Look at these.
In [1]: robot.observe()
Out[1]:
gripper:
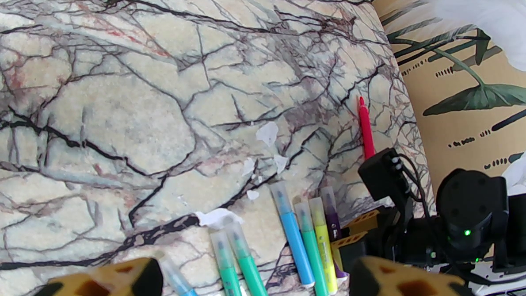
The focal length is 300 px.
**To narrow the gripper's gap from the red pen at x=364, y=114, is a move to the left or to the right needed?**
right

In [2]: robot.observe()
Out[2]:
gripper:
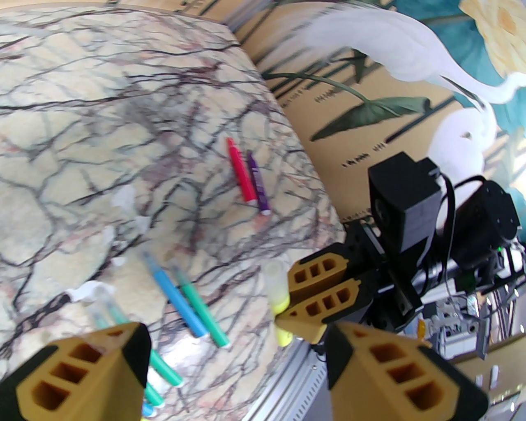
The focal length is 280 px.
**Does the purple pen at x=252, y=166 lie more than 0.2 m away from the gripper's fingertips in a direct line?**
yes

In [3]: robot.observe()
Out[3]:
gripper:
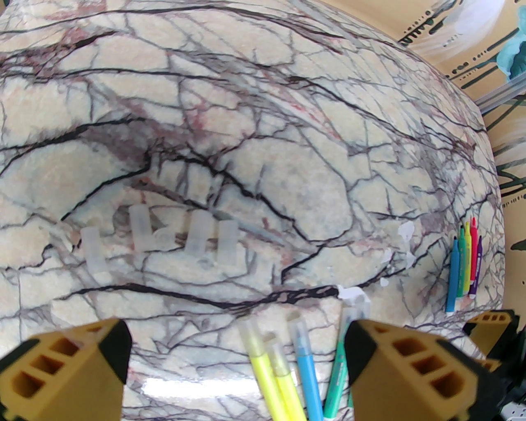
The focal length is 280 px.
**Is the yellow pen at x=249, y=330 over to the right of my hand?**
yes

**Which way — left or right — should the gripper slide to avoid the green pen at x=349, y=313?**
left

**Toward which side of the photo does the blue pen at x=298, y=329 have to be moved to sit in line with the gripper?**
left

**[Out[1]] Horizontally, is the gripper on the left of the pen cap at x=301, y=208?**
yes

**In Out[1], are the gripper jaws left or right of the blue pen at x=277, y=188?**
left

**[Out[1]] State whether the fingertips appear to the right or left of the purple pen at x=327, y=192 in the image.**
left

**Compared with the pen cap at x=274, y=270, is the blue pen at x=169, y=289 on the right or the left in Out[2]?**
left

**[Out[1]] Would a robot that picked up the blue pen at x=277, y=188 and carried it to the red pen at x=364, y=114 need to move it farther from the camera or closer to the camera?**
farther

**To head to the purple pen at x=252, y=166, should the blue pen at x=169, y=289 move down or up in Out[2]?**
up

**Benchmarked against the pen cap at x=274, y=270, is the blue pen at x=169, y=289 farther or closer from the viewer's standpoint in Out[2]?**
farther

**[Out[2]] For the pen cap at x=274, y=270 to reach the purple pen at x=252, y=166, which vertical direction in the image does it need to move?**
up

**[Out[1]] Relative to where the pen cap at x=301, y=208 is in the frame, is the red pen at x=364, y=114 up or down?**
up

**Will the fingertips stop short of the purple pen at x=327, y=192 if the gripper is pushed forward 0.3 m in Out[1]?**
no

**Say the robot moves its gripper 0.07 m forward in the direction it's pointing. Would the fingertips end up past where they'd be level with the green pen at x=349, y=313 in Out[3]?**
no

